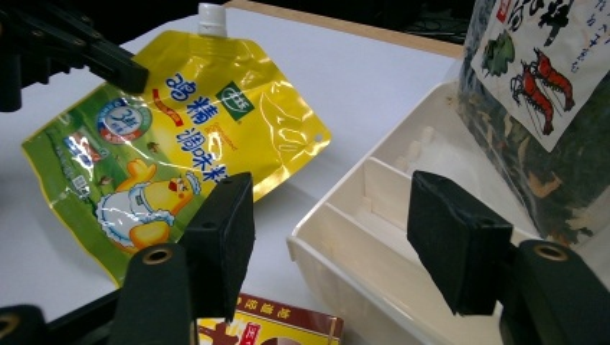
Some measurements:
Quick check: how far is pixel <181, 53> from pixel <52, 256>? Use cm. Roughly 20.4 centimeters.
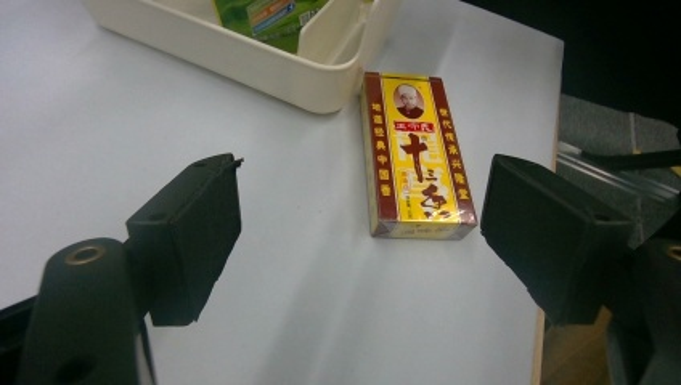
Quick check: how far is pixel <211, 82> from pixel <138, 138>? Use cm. Roughly 6.7 centimeters.
